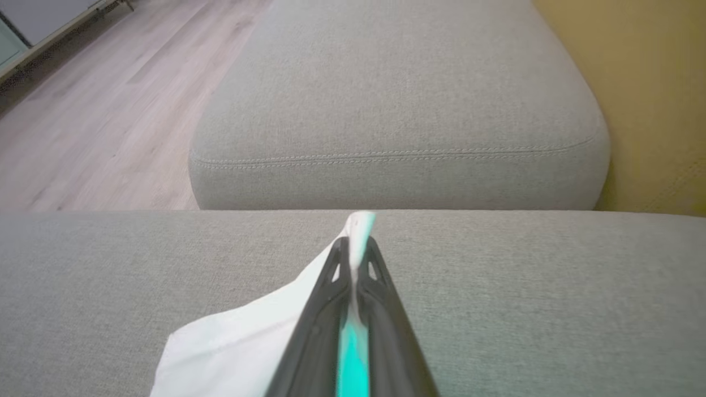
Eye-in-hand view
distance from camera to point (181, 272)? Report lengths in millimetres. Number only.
211
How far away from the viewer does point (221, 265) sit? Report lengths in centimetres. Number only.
21
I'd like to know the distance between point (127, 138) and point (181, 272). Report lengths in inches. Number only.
46
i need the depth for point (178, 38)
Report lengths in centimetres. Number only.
163
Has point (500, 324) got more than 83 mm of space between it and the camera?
Yes.
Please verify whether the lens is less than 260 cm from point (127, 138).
Yes.
